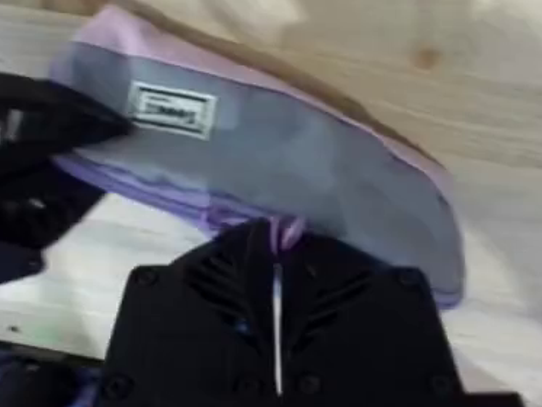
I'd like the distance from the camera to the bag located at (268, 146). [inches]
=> 9.3
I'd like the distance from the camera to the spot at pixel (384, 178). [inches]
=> 9.5
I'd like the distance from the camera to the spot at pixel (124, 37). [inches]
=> 9.9
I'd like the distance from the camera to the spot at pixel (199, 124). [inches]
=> 9.4
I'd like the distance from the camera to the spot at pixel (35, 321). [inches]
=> 16.7
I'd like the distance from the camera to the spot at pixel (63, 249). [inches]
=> 14.7
